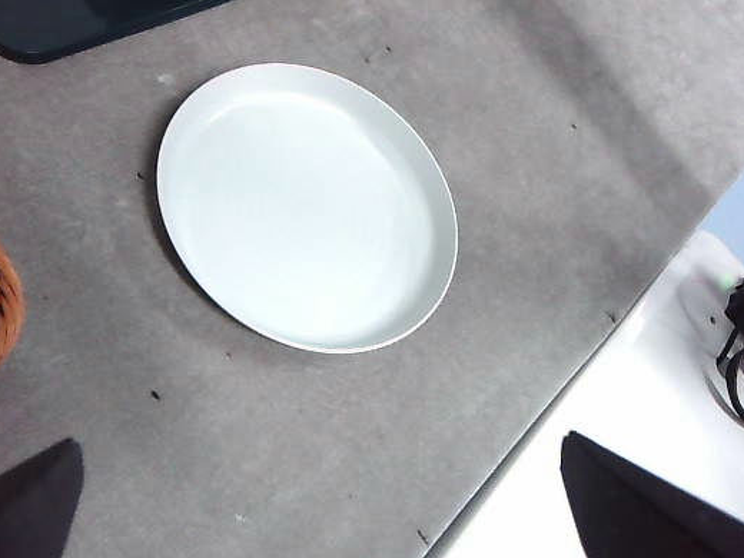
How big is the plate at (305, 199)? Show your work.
Actual span ≈ 18.7 cm
Edge pixels: (193, 94), (421, 323)
Span in pixels = √((421 - 193)² + (323 - 94)²) = 323 px
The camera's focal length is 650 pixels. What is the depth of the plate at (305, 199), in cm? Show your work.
Distance = focal length × actual span / span in pixels = 650 × 18.7 / 323 = 37.6 cm
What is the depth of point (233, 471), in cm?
32.2
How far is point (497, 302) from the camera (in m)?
0.43
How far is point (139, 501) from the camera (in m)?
0.30
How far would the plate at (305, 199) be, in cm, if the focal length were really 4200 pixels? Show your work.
Distance = focal length × actual span / span in pixels = 4200 × 18.7 / 323 = 243.2 cm
